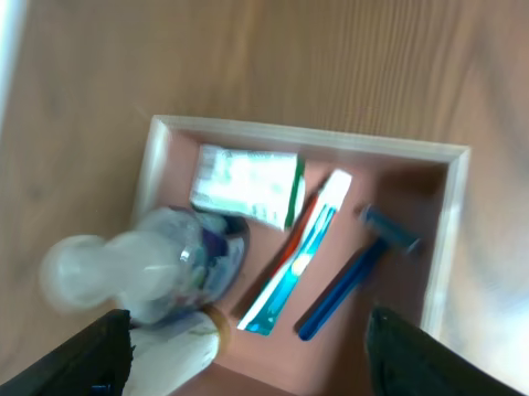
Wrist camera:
Operator: The container at pixel (451, 238) right or left of gripper?
Robot: right
Operator: Using the wrist camera's axes, express the position of the container at pixel (451, 238) relative to the green-and-white packet at pixel (247, 184) as left/right, up/down and forward/back distances. I need it in millimeters.
Robot: right: 102, down: 32, back: 110
Operator: The toothbrush at pixel (296, 268): which way does the container at pixel (451, 238) have to move to get there, right or left?
Robot: left
